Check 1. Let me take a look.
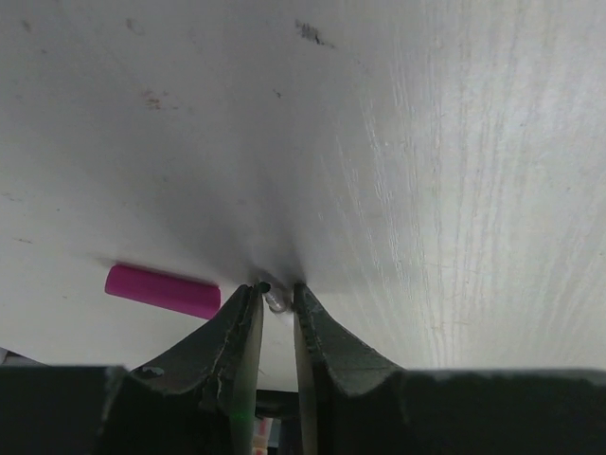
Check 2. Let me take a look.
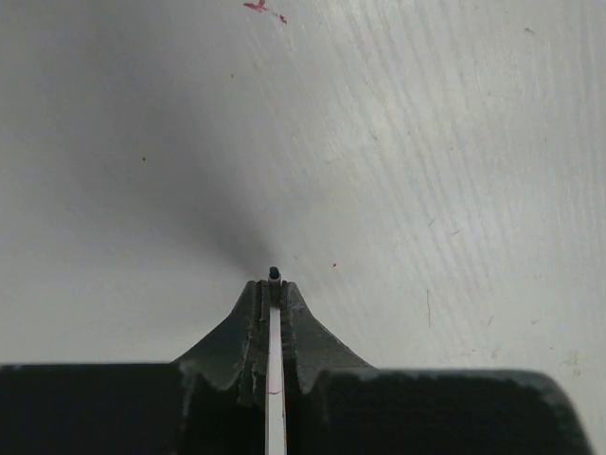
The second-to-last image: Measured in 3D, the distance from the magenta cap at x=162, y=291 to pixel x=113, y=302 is 2.1in.
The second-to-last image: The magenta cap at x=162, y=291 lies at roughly 5.8in from the camera.
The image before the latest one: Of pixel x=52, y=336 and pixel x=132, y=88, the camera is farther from pixel x=52, y=336.
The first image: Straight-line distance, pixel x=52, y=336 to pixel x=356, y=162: 10.1in.
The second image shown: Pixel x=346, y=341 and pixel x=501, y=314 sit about 2.7in from each other.
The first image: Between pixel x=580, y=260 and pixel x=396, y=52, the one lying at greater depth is pixel x=580, y=260.
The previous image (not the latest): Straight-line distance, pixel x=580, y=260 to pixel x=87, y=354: 12.1in.
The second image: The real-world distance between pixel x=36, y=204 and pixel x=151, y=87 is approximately 2.4in.
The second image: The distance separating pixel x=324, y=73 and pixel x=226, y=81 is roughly 1.1in.
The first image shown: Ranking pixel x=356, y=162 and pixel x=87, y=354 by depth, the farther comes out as pixel x=87, y=354.
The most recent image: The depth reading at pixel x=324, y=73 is 4.6in.
